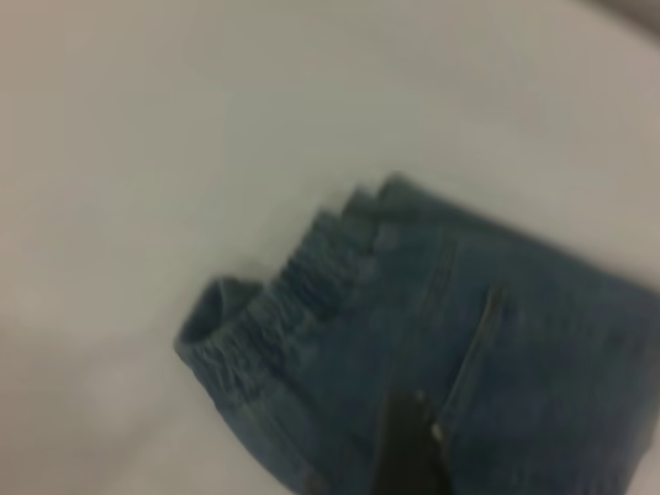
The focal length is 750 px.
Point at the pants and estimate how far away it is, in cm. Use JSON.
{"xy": [487, 366], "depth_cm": 51.3}
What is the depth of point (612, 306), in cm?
52.1
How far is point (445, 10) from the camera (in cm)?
59.3
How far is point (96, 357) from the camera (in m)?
0.529
